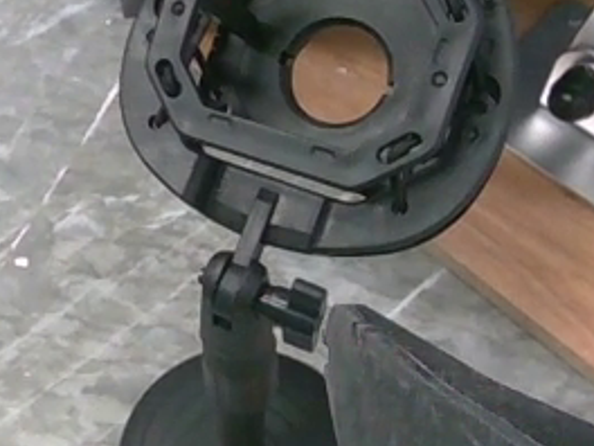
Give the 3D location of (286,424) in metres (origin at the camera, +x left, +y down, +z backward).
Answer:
(0.006, 0.086, -0.432)

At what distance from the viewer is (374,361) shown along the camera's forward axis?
0.13 meters

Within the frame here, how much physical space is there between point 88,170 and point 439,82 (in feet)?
0.99

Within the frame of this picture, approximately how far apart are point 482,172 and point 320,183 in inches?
1.55

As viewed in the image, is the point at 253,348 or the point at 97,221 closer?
the point at 253,348

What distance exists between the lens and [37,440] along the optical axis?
43.8 cm

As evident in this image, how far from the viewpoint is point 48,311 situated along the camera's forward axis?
0.47 metres

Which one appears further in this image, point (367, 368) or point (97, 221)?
point (97, 221)

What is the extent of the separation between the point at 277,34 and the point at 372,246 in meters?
0.08

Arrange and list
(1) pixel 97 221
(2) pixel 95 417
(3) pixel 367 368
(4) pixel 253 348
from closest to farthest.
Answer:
(3) pixel 367 368 → (4) pixel 253 348 → (2) pixel 95 417 → (1) pixel 97 221

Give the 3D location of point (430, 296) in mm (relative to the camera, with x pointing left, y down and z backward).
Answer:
(-59, 34, -484)

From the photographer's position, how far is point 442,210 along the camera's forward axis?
0.26 meters

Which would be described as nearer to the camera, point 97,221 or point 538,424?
point 538,424

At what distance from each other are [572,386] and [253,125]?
25.4 cm

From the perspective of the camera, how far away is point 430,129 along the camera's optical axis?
0.813 feet

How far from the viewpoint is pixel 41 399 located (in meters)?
0.45

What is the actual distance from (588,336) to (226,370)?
0.683 feet

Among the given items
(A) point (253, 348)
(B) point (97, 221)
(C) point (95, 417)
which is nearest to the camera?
(A) point (253, 348)

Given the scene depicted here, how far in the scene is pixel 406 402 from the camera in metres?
0.12

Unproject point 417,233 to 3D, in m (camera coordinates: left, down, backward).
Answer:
(-0.029, 0.002, -0.262)

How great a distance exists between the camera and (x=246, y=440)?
0.38 meters

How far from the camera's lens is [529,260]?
0.48 meters

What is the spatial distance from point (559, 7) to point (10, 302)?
0.33m
